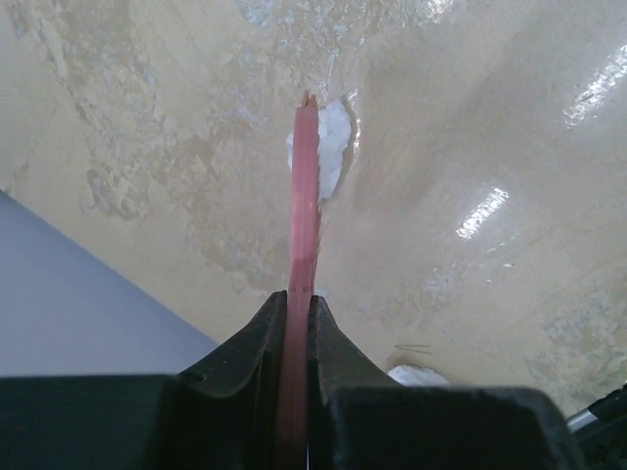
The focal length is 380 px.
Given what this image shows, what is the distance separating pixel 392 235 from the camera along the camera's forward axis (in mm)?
332

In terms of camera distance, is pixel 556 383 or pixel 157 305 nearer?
pixel 556 383

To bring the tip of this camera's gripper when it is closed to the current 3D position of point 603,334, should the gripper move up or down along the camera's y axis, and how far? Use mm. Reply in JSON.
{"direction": "down", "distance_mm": 54}

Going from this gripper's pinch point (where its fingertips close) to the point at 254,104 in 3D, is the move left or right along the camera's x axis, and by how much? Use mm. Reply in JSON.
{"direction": "left", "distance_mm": 47}

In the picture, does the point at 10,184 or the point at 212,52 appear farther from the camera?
the point at 10,184

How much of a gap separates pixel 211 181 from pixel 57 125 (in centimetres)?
18.9

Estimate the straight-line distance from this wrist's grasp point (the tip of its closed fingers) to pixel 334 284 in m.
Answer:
0.227

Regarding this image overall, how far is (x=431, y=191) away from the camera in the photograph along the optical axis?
1.002 feet

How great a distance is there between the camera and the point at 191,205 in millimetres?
389

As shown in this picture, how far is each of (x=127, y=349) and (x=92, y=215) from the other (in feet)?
0.531

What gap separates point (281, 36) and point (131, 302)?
371 mm

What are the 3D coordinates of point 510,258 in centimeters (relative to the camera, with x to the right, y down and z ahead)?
(15.5, 1.6, 30.7)

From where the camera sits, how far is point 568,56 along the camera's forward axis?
24.1 cm

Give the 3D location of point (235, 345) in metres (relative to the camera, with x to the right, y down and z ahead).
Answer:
(-0.020, 0.026, 0.092)

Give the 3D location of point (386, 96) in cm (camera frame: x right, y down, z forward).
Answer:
(5.0, -10.7, 28.6)

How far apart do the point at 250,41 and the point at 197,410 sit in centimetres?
31.5

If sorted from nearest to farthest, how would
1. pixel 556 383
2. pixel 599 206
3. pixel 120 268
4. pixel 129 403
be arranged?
1. pixel 129 403
2. pixel 599 206
3. pixel 556 383
4. pixel 120 268

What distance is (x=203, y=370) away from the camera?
75 millimetres

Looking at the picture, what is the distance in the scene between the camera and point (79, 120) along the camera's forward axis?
390 millimetres

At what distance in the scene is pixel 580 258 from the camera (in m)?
0.290

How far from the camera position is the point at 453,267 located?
327mm

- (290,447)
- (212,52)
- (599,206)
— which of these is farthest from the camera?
(212,52)

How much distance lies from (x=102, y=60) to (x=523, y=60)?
0.356m

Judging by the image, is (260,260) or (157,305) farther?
(157,305)

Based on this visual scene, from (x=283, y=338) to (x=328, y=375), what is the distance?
0.136 feet

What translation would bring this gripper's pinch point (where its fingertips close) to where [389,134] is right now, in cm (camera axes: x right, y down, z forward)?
(6.2, -10.5, 14.9)

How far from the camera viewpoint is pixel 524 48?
24.7 cm
